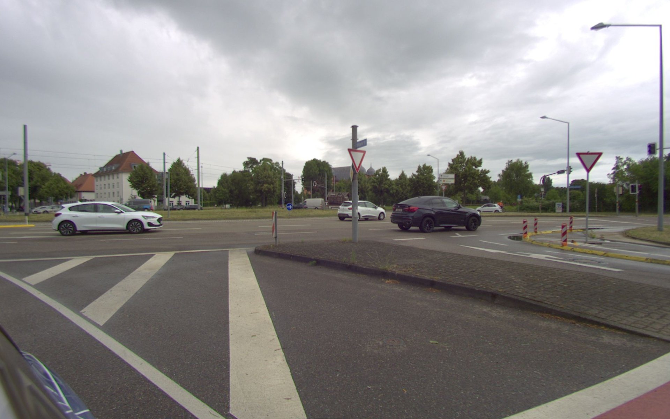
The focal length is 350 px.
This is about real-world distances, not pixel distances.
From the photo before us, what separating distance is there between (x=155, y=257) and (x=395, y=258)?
6.43 m

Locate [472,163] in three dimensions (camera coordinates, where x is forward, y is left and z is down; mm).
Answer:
(58701, -24105, -7397)

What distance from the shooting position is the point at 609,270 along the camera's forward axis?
680 centimetres

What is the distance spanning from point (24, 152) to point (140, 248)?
32.6 metres

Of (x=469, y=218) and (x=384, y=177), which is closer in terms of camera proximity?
(x=469, y=218)

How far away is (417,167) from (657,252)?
199 feet

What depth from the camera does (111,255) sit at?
385 inches

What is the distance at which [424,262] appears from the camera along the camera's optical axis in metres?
7.09

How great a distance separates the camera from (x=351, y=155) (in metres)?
11.0

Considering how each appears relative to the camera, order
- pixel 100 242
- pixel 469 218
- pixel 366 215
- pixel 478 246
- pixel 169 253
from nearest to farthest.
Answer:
pixel 169 253 → pixel 478 246 → pixel 100 242 → pixel 469 218 → pixel 366 215

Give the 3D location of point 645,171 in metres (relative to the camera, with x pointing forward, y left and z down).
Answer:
(49.48, -44.86, -5.10)

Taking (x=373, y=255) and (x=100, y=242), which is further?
(x=100, y=242)

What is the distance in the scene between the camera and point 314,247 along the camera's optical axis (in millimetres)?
9781

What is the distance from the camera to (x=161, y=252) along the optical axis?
10246 millimetres

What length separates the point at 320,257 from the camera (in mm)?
7919

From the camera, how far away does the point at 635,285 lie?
16.5ft

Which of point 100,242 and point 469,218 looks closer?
point 100,242

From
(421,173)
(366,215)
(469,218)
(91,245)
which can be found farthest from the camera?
(421,173)

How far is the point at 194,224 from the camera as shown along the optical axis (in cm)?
2219

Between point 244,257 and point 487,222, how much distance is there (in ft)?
65.9

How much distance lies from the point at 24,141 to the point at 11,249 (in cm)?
2989

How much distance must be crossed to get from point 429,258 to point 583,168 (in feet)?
28.7

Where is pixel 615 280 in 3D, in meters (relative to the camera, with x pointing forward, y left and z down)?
(5.21, -4.27, 1.05)
